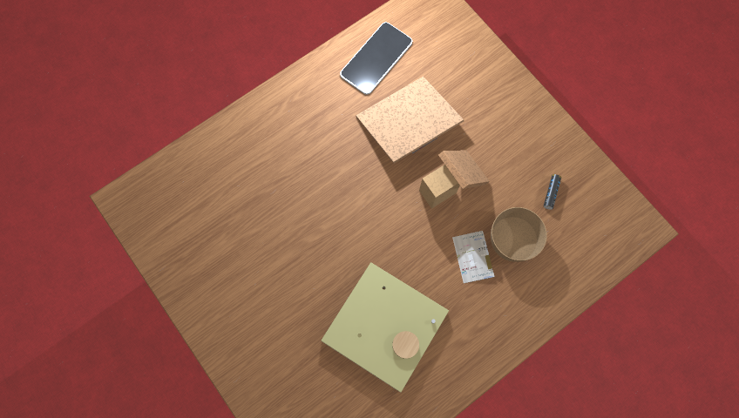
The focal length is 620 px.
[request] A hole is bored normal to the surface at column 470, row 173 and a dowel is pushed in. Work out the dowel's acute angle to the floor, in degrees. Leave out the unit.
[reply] 37
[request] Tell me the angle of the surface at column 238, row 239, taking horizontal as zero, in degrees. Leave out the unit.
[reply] 0
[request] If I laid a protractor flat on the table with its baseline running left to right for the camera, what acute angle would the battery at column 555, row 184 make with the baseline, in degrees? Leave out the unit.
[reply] 71
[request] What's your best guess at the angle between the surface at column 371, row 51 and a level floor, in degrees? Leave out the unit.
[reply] 0
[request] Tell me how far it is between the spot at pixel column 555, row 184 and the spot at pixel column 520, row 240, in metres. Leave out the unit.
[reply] 0.126
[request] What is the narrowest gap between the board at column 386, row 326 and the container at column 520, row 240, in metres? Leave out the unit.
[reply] 0.136
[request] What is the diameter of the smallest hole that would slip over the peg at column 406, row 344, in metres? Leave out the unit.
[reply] 0.046
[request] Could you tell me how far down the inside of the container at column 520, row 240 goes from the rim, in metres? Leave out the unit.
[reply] 0.041
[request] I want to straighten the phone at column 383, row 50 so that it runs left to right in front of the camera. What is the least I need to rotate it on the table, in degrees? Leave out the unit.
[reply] 53
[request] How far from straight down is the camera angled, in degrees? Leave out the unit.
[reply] 16
